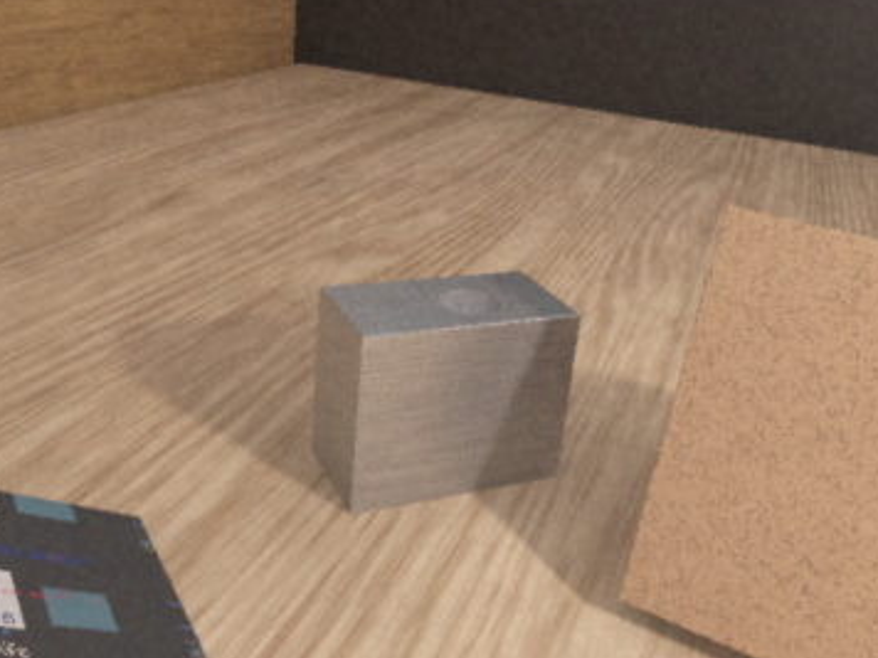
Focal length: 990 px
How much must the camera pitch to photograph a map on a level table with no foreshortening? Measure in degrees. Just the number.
66
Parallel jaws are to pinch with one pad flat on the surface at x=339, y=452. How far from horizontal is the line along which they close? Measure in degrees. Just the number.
0
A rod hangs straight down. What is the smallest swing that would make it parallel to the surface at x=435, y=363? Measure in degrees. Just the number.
0
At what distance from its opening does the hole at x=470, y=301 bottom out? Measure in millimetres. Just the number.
3
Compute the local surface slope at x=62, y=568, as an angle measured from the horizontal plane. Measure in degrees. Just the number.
27
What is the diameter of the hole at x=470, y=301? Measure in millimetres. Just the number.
23
